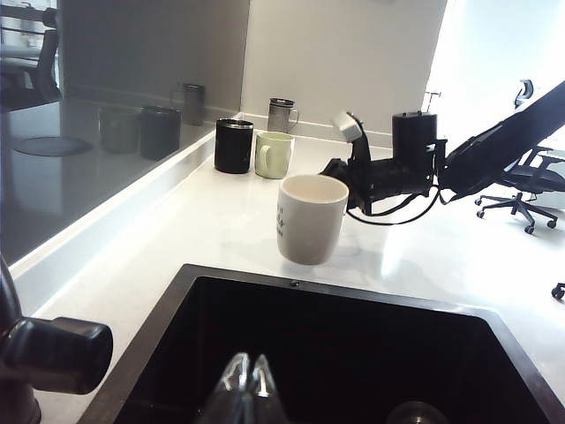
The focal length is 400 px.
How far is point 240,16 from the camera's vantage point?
3.872 feet

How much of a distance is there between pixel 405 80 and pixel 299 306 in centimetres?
106.1

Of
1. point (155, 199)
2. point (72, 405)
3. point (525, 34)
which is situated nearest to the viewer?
point (72, 405)

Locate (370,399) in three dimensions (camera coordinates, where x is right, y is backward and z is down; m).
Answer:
(0.103, -0.518, 0.240)

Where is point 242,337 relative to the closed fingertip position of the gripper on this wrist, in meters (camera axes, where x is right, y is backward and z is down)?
(-0.051, -0.410, 0.119)

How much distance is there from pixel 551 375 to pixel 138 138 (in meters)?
0.61

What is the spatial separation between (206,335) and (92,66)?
13.68 inches

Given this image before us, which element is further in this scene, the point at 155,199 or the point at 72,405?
the point at 155,199

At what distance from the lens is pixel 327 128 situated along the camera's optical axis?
4.517 feet

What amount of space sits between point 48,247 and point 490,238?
708 millimetres

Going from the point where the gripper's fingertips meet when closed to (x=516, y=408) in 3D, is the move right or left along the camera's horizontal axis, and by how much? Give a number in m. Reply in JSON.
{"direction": "right", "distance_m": 0.223}

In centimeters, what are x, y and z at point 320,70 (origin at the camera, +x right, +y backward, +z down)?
(10.2, -132.7, -47.3)

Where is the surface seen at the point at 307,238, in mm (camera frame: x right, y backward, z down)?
(22, -498, 32)

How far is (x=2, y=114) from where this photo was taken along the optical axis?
34.2 cm

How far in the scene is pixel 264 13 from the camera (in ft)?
4.21

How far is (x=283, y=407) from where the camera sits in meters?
0.53

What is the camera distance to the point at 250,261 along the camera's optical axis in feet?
1.82

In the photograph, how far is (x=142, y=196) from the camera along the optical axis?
628mm

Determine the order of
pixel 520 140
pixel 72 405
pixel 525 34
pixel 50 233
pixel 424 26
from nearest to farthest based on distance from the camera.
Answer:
pixel 72 405
pixel 50 233
pixel 520 140
pixel 424 26
pixel 525 34

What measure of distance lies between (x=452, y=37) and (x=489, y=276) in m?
3.48

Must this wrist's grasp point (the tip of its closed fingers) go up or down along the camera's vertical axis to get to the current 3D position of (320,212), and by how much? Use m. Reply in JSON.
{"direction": "up", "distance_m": 0.039}

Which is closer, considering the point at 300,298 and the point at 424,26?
the point at 300,298

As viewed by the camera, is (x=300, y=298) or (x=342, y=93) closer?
(x=300, y=298)

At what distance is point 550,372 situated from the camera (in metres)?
0.42

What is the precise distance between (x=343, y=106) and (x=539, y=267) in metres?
0.87

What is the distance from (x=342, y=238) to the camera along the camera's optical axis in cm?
66.6

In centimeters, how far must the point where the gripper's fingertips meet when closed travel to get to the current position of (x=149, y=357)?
29.7
